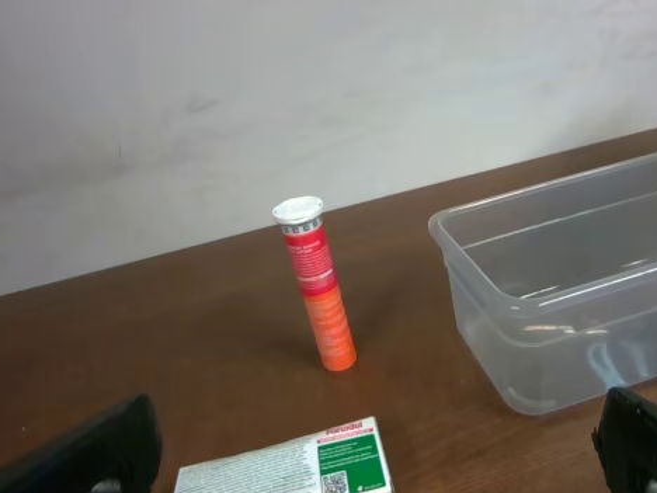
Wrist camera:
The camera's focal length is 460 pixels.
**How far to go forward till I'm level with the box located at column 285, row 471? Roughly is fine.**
10 cm

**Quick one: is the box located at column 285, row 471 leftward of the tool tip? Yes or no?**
yes

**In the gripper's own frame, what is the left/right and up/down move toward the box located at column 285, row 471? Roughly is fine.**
left by 5 cm, down by 15 cm

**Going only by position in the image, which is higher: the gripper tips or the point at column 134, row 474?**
the gripper tips

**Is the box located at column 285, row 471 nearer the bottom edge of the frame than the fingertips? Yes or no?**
yes

